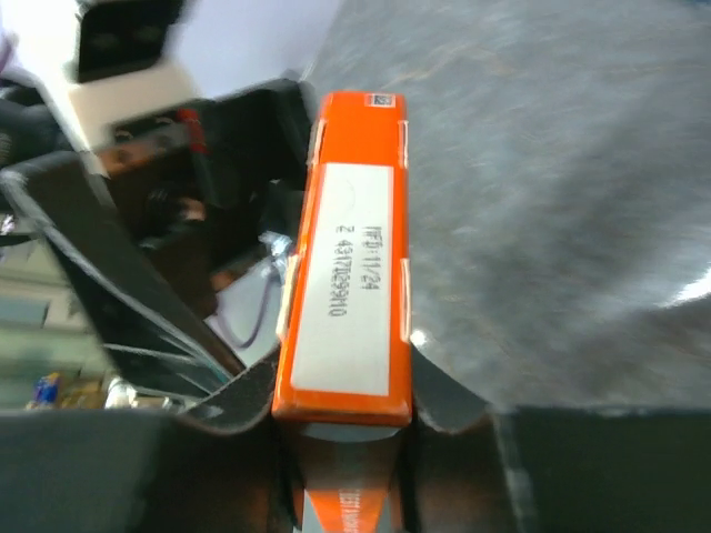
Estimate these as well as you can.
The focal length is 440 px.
- When you look at this picture and think about how far things are from the camera, which would you say is nearer, the surface at <101, 27> or the surface at <417, 143>?
Options: the surface at <417, 143> | the surface at <101, 27>
- the surface at <101, 27>
- Which one is closer to the lens, the surface at <523, 304> or the surface at <183, 423>, in this image?
Options: the surface at <183, 423> | the surface at <523, 304>
- the surface at <183, 423>
- How distant is the surface at <183, 423> from the surface at <652, 112>?
Options: 593 millimetres | 272 millimetres
- 272 millimetres
- I'd like the distance from the camera to the surface at <397, 395>.
Options: 124 millimetres | 75 millimetres
- 75 millimetres
- How far is the surface at <454, 318> from where the picture was taken?
Options: 1215 millimetres | 2408 millimetres | 309 millimetres | 613 millimetres
- 309 millimetres
- What's the depth of the surface at <652, 112> in this frame?
Options: 77 millimetres | 387 millimetres | 226 millimetres | 132 millimetres
- 226 millimetres
- What's the distance between the surface at <523, 304> and the surface at <101, 27>?
Options: 59 millimetres | 516 millimetres | 122 millimetres | 251 millimetres
- 251 millimetres
